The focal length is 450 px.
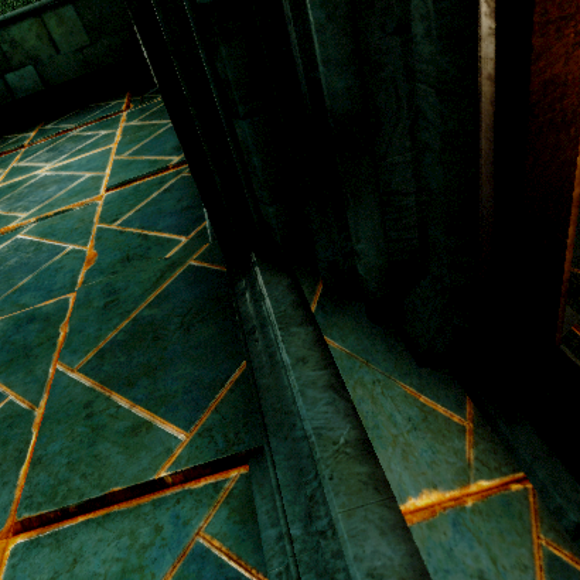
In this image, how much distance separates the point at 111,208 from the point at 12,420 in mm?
1498

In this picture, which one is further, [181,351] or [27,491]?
[181,351]

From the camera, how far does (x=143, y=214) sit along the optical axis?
7.99 ft

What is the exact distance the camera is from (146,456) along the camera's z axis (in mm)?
1212

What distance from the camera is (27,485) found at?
1.21 m

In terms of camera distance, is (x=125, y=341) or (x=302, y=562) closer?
(x=302, y=562)

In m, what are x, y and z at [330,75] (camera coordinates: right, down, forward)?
(0.07, -0.39, 0.81)

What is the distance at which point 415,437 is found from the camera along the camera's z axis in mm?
972

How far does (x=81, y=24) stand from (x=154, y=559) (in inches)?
221

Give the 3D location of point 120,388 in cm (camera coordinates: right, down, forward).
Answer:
(-55, 31, 142)

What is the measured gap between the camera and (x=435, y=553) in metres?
0.82

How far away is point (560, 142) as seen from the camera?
672 mm

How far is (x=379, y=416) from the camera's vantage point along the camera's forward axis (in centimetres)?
102

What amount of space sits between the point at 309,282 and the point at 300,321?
0.57 ft

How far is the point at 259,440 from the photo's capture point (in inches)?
46.6

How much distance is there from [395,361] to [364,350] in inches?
3.2

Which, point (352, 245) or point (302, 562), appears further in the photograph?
point (352, 245)

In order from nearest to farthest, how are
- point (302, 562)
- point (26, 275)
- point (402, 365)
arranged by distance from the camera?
point (302, 562) < point (402, 365) < point (26, 275)

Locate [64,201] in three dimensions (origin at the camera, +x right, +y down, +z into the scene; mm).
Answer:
(-1559, -609, 2897)

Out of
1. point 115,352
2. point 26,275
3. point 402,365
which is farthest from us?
point 26,275

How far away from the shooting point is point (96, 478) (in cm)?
119

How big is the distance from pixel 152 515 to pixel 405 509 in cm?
61

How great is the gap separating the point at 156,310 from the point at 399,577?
1186 mm
